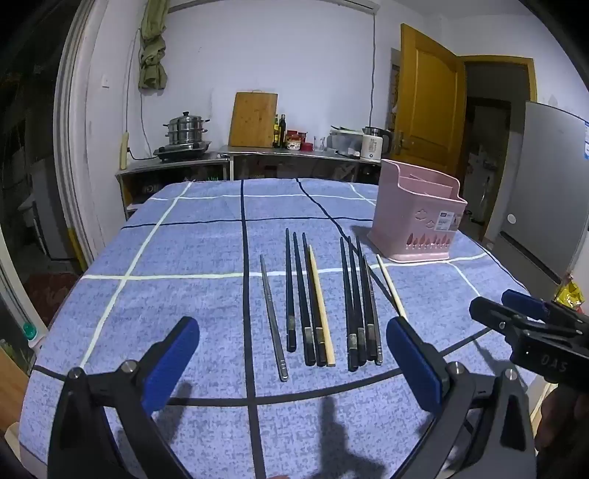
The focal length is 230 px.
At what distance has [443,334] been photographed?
191mm

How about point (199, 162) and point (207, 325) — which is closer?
point (207, 325)

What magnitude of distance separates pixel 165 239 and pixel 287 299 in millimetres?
222

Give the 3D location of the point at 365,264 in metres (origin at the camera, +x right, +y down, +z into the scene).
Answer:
(0.103, 0.016, 0.300)

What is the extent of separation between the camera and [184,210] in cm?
42.5

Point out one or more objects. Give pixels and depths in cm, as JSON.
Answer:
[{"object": "pale wooden chopstick", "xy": [321, 304], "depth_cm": 23.1}, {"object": "single metal chopstick", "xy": [272, 317], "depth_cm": 21.2}, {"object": "lone wooden chopstick", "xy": [391, 285], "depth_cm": 25.9}, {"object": "pink basket", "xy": [415, 217], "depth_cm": 28.3}]

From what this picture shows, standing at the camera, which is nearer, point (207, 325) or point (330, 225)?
point (207, 325)

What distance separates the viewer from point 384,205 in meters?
0.33

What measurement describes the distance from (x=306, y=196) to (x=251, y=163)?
1142 mm

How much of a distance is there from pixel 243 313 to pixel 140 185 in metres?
1.48

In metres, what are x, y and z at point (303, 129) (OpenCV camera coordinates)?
(0.093, -0.958, 1.567)

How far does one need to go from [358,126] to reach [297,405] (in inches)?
77.53

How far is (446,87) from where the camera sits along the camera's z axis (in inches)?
45.50

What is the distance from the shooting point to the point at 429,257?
0.32m

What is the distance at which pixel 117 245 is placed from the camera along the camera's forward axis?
28.9 centimetres

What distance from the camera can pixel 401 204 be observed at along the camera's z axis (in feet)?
0.93

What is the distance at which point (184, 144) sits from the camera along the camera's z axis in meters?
1.13

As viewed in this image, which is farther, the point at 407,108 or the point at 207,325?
the point at 407,108
